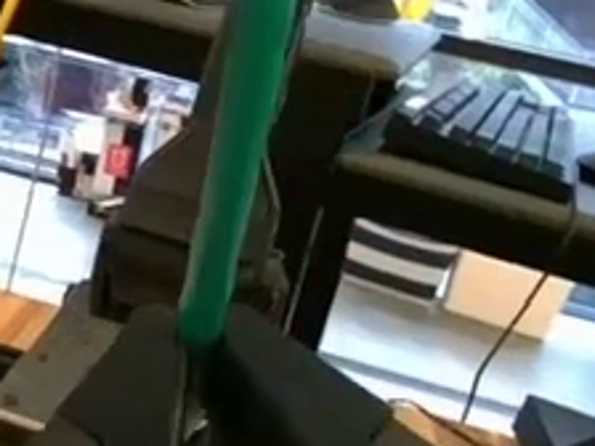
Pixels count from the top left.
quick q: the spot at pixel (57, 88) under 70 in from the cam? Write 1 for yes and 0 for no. 0
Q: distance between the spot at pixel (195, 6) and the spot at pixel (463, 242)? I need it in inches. They're about 12.3 in apart.
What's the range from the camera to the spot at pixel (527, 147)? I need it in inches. About 31.3 in.
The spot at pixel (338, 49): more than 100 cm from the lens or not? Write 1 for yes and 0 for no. 0
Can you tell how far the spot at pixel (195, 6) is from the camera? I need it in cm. That's 78.7 cm.
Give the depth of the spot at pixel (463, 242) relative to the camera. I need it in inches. I'd say 29.6 in.
